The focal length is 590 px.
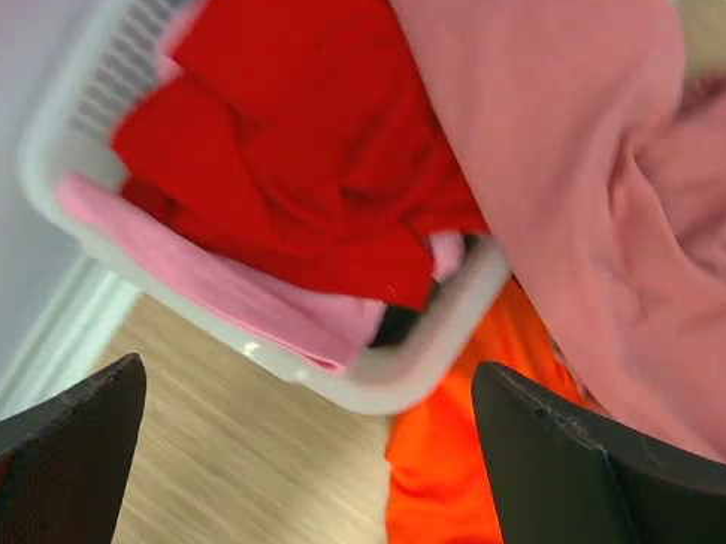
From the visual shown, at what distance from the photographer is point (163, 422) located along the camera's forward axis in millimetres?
411

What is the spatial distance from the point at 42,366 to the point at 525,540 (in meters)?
0.419

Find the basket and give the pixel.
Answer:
[70, 115]

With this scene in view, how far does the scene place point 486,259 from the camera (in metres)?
0.299

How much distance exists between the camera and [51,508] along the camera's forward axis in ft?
0.298

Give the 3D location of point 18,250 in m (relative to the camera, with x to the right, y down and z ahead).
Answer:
(-0.245, -0.016, 0.402)

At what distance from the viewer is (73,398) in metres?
0.107

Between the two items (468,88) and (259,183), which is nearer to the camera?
(468,88)

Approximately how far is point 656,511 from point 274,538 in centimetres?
37.6

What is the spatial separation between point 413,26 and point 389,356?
16.9cm

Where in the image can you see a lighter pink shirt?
(253, 293)

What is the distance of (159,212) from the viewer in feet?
1.096

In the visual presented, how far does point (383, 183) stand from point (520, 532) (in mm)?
229

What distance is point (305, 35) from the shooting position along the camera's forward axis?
1.028 feet

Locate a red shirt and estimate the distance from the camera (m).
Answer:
(296,132), 0.320 m

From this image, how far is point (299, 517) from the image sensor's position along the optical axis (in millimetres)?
399

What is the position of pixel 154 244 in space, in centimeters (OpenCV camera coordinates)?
(-11.1, -1.5, 30.8)

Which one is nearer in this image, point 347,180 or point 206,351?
point 347,180

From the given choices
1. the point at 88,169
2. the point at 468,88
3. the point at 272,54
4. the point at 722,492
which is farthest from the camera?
the point at 88,169

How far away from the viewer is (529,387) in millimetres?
121
